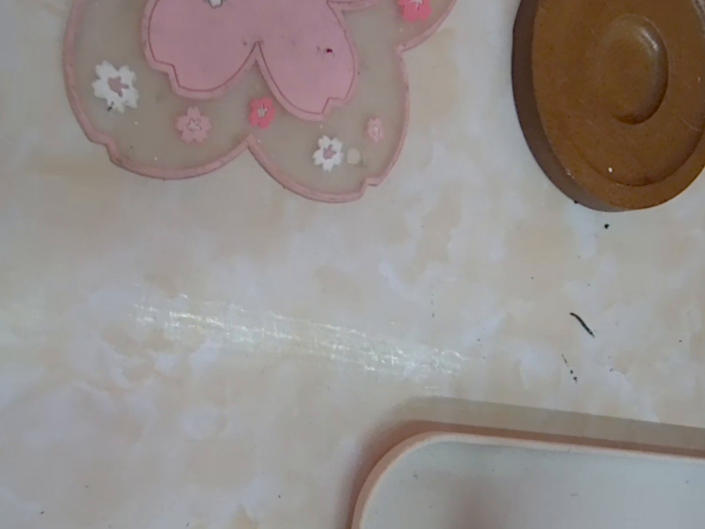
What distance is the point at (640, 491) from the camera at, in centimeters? About 28.0 cm from the camera.
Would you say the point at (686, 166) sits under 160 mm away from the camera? no
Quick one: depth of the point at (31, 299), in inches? I'd say 6.7 in.
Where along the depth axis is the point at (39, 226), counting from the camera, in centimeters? The depth is 17.2 cm.
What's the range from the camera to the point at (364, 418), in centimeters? Estimated at 22.0 cm.
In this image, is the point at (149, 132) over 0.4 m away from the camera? no
